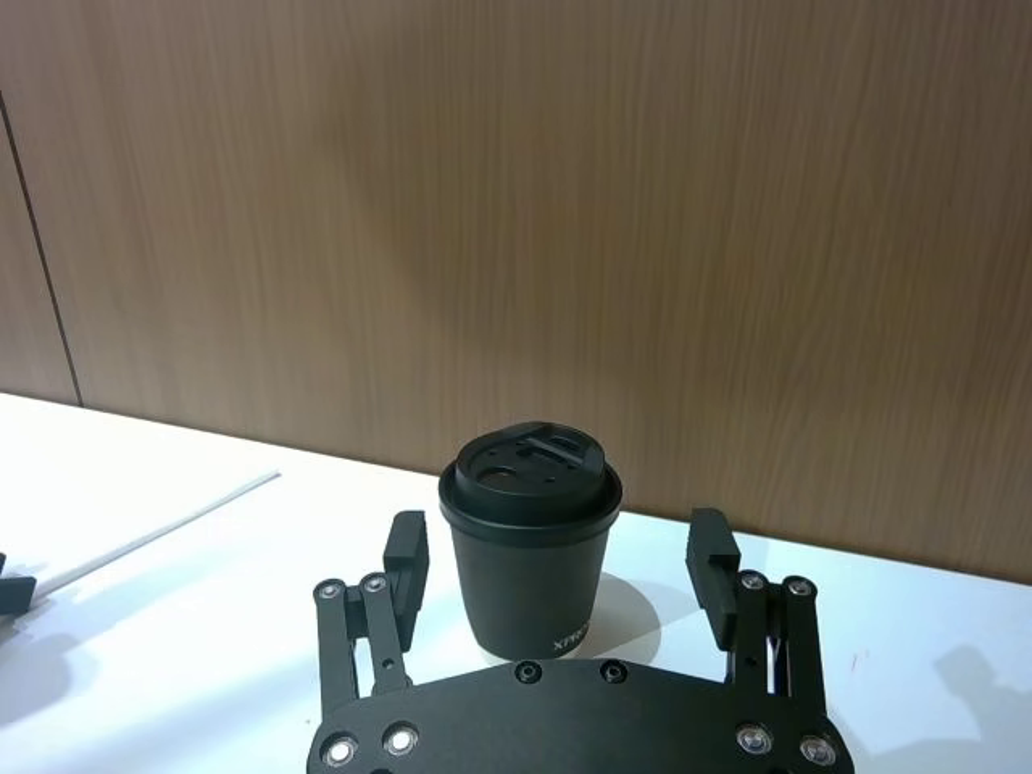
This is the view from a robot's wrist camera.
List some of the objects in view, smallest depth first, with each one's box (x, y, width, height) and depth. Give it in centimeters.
- black coffee cup: [439, 422, 183, 238]; 27.4 cm
- white stick: [32, 471, 249, 135]; 39.6 cm

